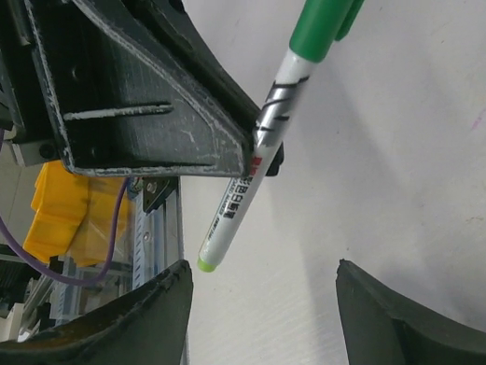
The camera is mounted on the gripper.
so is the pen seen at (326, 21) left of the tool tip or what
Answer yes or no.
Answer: no
